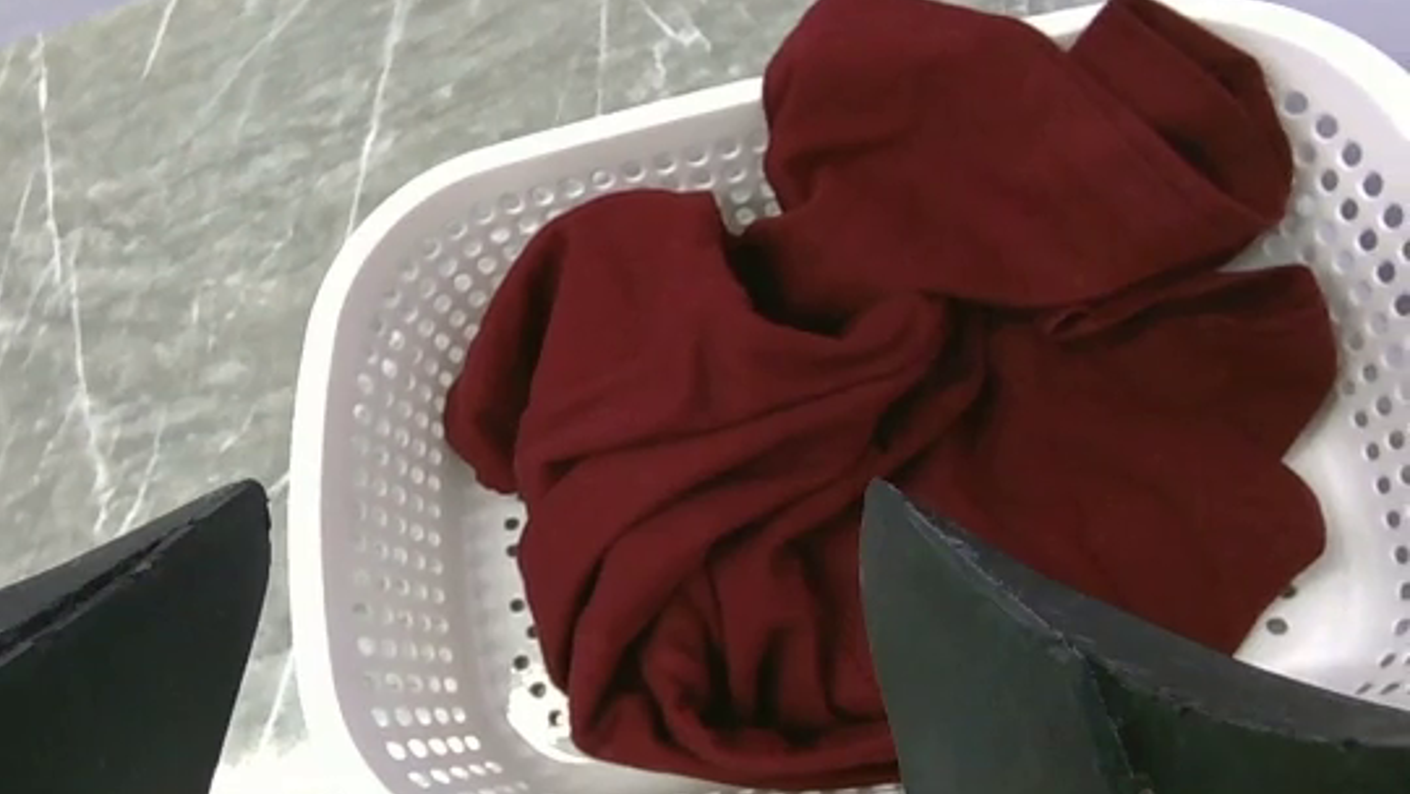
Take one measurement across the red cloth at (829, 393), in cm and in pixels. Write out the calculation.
Physical span ~ 25.0 cm
Opposite edges: (529, 508), (1271, 225)
Apparent span = sqrt((1271 - 529)**2 + (508 - 225)**2) = 794 px
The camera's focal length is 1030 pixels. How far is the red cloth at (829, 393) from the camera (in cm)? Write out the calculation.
Depth = focal length * physical span / apparent span = 1030 * 25.0 / 794 = 32.4 cm
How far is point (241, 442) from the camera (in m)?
0.45
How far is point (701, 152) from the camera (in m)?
0.37
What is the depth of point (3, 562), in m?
0.46
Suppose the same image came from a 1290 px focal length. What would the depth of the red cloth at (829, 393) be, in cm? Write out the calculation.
Depth = focal length * physical span / apparent span = 1290 * 25.0 / 794 = 40.6 cm
